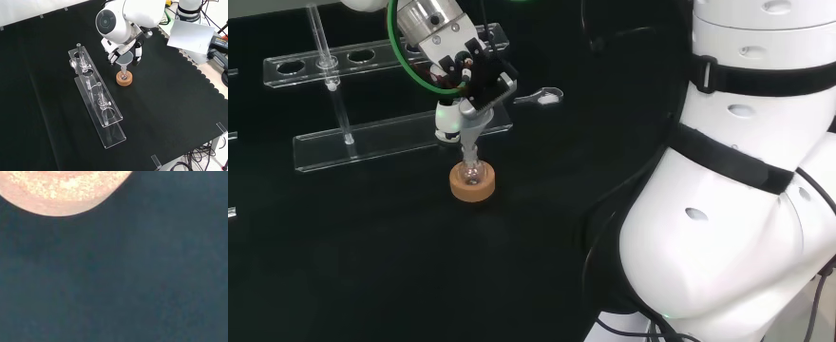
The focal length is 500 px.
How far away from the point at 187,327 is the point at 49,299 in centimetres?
7.3

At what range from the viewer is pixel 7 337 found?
24.0 cm

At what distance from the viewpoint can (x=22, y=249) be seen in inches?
9.72

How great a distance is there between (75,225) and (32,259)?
2.7 centimetres

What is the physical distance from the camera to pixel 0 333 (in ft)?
0.784

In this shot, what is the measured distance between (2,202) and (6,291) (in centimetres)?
4.2

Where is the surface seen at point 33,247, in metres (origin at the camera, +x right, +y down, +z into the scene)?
(-0.039, -0.005, 0.249)

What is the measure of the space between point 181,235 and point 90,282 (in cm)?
5.7

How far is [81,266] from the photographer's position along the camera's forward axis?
0.832ft

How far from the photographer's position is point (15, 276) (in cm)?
24.4

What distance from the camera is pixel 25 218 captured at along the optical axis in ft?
0.819

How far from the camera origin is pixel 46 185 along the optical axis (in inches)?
8.91

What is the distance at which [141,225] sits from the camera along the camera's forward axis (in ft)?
0.872

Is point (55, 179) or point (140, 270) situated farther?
point (140, 270)

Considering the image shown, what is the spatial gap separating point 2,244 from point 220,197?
0.122m

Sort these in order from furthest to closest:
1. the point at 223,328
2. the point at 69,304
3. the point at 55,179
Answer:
1. the point at 223,328
2. the point at 69,304
3. the point at 55,179

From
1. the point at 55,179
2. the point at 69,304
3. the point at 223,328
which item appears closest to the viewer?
the point at 55,179

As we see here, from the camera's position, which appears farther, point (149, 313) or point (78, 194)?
point (149, 313)

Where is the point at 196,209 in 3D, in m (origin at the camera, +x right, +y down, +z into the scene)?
(0.045, -0.026, 0.276)

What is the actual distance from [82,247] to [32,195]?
4.2 centimetres

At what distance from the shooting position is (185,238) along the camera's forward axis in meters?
0.272

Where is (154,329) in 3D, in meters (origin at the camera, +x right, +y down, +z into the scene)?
(0.021, 0.037, 0.260)

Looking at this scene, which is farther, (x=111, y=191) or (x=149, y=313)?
(x=149, y=313)
